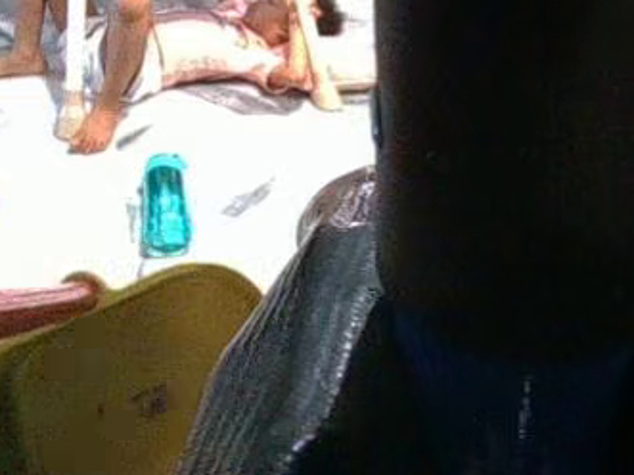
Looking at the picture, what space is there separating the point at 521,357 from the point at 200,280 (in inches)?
23.92

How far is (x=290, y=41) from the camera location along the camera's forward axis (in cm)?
167.5

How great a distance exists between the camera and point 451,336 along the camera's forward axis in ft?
0.20

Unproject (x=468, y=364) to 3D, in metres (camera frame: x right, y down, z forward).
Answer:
(0.012, 0.010, 0.061)

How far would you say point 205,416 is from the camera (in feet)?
0.21

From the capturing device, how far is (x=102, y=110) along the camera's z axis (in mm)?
1475

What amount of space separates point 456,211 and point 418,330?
0.01 metres

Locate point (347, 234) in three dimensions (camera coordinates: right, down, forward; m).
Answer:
(0.003, 0.000, 0.071)

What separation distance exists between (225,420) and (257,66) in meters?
1.64

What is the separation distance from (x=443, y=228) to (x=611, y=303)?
14 mm

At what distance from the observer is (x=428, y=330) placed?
0.06 metres

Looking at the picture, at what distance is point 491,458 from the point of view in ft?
0.22

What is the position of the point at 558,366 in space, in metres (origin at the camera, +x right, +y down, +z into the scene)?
(0.019, 0.010, 0.060)

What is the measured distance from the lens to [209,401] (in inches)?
2.60

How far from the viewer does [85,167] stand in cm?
141.9

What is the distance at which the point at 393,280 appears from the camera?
0.06m
